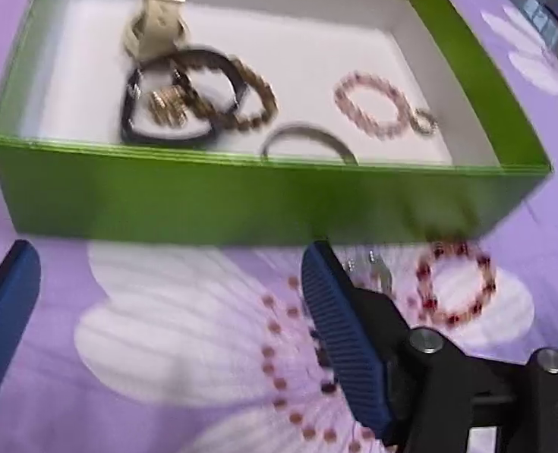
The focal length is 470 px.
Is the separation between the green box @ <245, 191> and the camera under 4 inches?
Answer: No.
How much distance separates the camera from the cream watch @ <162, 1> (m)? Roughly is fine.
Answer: It's roughly 0.23 meters from the lens.
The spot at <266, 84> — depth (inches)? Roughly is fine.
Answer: Approximately 11 inches.
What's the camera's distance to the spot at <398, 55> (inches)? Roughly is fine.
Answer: That's 14 inches.
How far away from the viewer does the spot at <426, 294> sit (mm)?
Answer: Depth: 256 millimeters.
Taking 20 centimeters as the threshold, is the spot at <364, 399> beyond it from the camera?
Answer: No.
